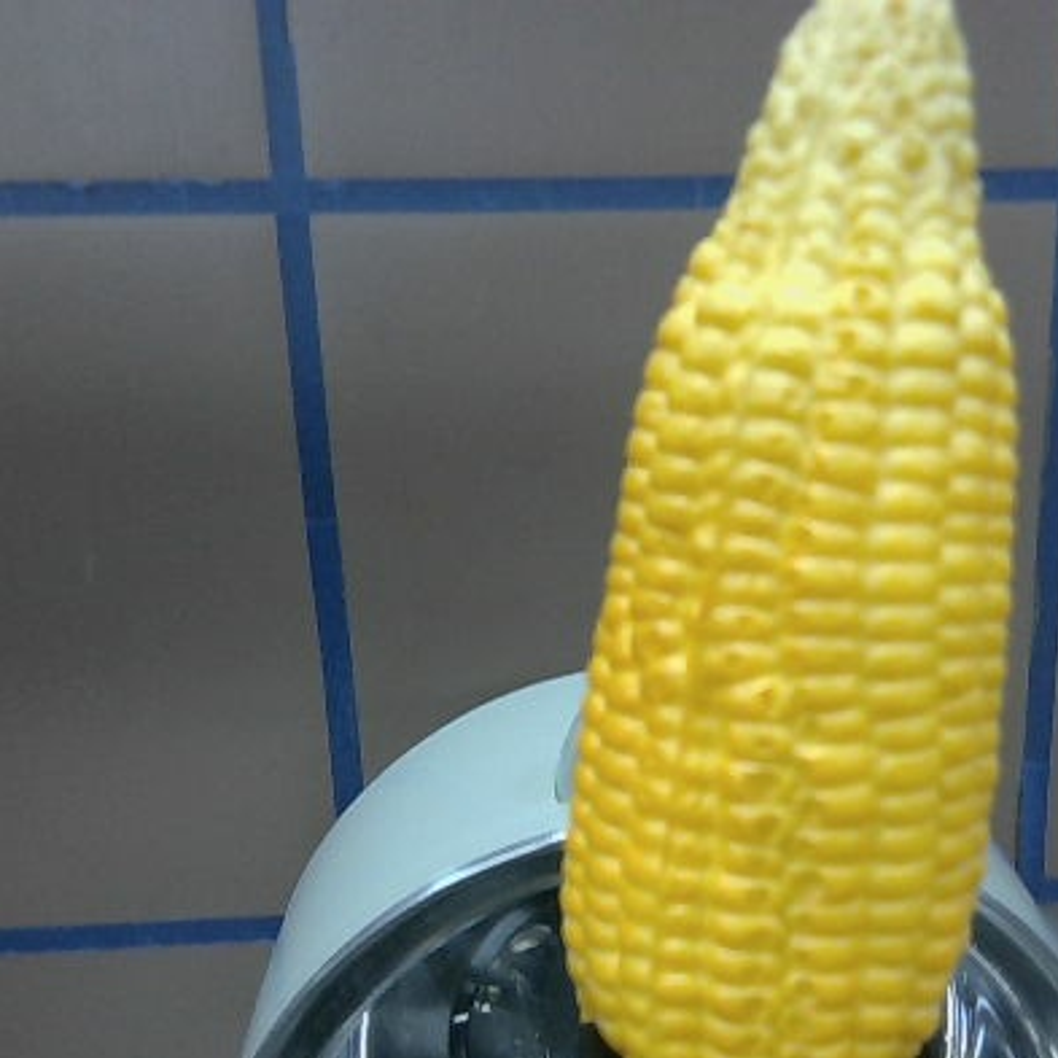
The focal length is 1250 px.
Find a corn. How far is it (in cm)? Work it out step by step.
Location: (790, 752)
Opposite edges: (601, 620), (1002, 671)
Apparent size = √((1002 − 601)² + (671 − 620)²) = 404 px
Real size ≈ 4.1 cm
Distance = focal length × real size ÷ apparent size = 1250 × 4.1 ÷ 404 = 12.7 cm
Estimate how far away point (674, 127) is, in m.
0.372
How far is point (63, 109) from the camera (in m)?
0.358
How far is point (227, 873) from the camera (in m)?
0.424
